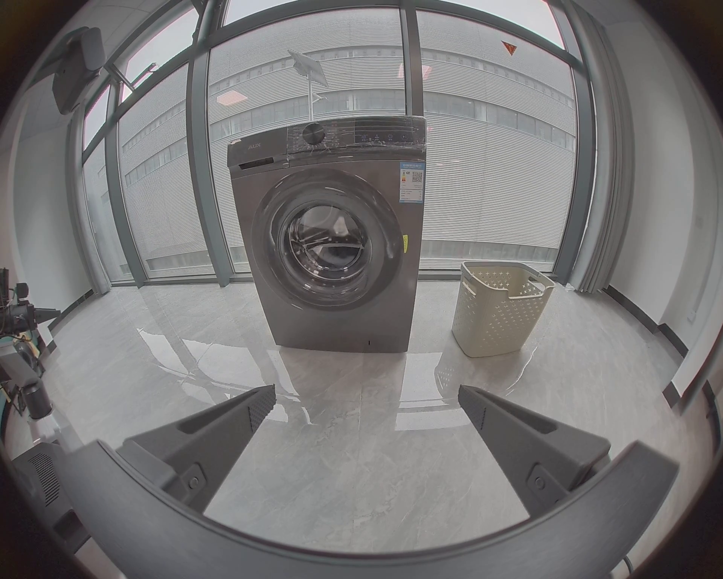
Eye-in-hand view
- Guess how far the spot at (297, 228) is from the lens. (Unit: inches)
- The spot at (297, 228) sits about 23.1 in away.
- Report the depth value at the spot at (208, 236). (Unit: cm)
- Depth: 120.3 cm.
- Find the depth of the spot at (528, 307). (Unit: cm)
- Roughly 61.4 cm.
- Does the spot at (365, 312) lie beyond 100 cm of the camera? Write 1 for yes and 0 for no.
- 0
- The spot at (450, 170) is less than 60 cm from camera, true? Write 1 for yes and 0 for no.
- 0
